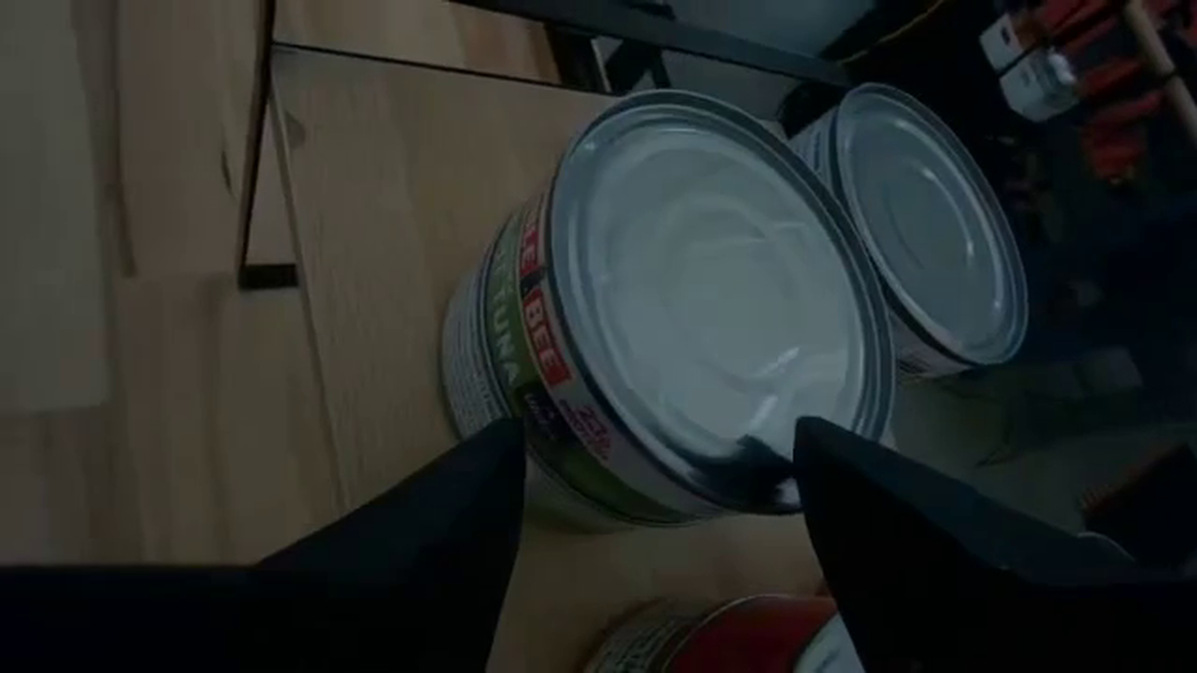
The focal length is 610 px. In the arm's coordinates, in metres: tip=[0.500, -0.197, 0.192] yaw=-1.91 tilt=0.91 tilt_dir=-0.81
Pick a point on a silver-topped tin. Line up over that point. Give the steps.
Silver-topped tin: at (696, 307)
Spot straight below the gripper: (662, 443)
Offset right in the picture ≈ 0.004 m
Offset up in the picture ≈ 0.025 m
Picture right, in the arm's axes = (cos(yaw), sin(yaw)) = (cos(-1.91), sin(-1.91)) = (-0.333, -0.943)
Picture up, in the arm's axes = (-sin(yaw), cos(yaw)) = (0.943, -0.333)
Move = offset right * picture right + offset up * picture up = 0.004 * (-0.333, -0.943) + 0.025 * (0.943, -0.333) = (0.022, -0.012) m
New position = tip + move = (0.500, -0.197) + (0.022, -0.012) = (0.522, -0.209) m
Distance to move = sqrt(0.022^2 + (-0.012)^2) = 0.025 m
Lined up to begin with (within 0.02 m)? 0.025 >= 0.02, so no
